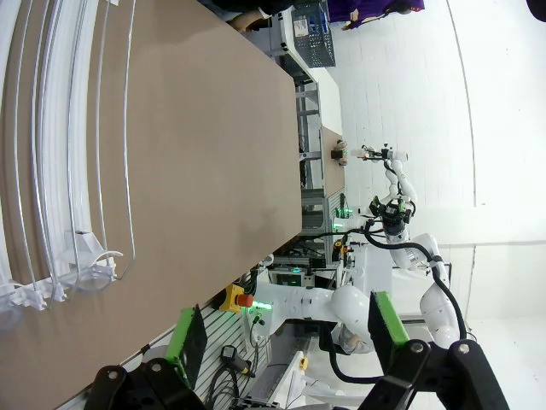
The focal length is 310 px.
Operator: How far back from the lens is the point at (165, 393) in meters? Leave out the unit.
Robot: 0.09
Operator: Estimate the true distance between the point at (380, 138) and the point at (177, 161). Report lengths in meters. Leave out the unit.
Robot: 3.97
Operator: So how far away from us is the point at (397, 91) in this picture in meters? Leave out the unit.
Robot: 3.81
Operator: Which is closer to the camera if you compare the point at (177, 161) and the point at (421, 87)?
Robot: point at (177, 161)
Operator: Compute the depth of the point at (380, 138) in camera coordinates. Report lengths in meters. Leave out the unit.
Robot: 4.00
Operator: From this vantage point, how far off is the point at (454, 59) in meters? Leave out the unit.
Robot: 3.43
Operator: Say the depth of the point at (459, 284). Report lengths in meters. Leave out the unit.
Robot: 3.74
